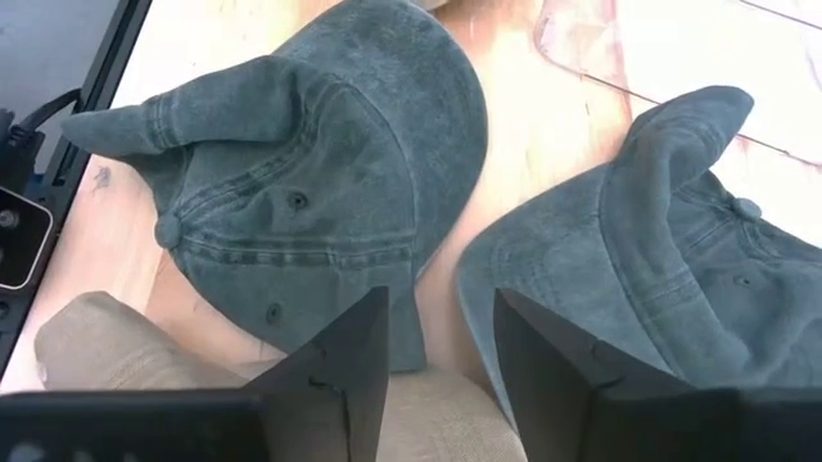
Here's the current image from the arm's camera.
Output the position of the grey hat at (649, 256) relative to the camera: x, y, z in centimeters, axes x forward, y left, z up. 19.5, -11.3, -1.1
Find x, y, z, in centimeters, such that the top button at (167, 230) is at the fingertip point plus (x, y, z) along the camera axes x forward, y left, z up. 8.9, 12.7, 2.0
